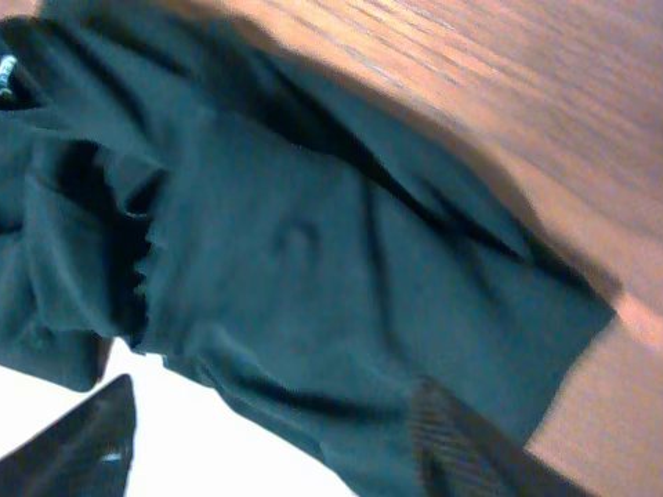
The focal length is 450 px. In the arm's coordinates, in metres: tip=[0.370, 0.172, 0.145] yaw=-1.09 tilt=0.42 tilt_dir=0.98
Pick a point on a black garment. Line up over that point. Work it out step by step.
Black garment: pixel (326, 274)
Going straight down, the gripper lands at: (331, 301)
Offset right in the picture ≈ -0.002 m
Offset up in the picture ≈ 0.014 m
Picture right, in the arm's axes = (cos(yaw), sin(yaw)) = (cos(-1.09), sin(-1.09)) = (0.462, -0.887)
Picture up, in the arm's axes = (-sin(yaw), cos(yaw)) = (0.887, 0.462)
Move = offset right × picture right + offset up × picture up = -0.002 × (0.462, -0.887) + 0.014 × (0.887, 0.462) = (0.011, 0.008) m
New position = tip + move = (0.370, 0.172) + (0.011, 0.008) = (0.381, 0.180) m
Length of the move = √(0.011² + 0.008²) = 0.014 m
Lined up before moving (within 0.02 m)? 0.014 < 0.02, so yes
